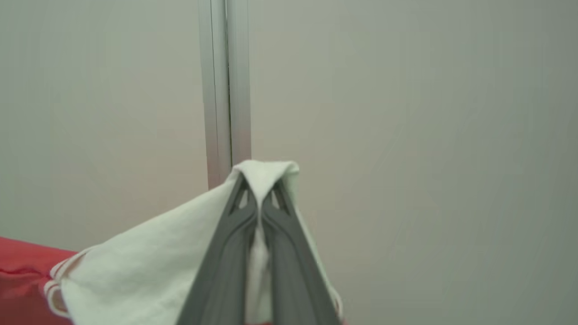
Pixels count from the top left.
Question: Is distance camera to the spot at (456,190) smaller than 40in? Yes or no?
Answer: Yes.

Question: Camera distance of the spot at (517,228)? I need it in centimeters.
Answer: 40.1cm.

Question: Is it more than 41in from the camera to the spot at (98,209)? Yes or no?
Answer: No.

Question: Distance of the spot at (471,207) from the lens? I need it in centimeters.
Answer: 39.9cm.

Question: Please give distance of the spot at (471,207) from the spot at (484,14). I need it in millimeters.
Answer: 252mm.

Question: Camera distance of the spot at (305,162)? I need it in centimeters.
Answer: 40.1cm.

